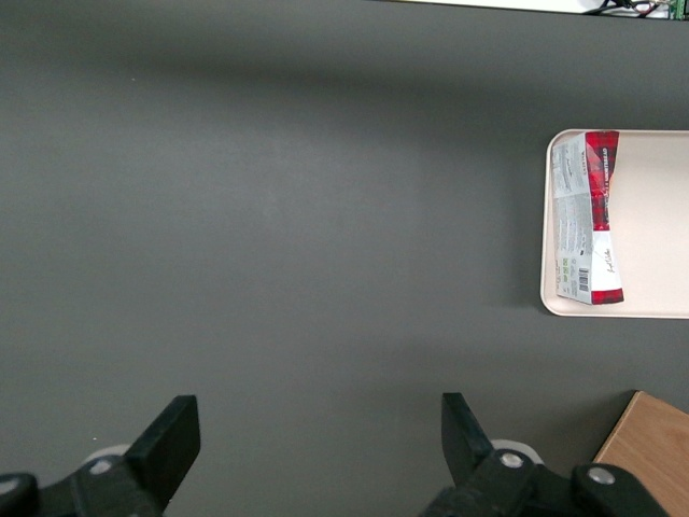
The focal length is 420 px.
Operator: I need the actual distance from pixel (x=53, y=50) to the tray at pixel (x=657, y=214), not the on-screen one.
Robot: 912 mm
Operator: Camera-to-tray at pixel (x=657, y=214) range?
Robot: 597 mm
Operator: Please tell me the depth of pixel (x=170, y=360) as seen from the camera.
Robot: 633 mm
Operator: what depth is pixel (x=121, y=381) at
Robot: 638 mm
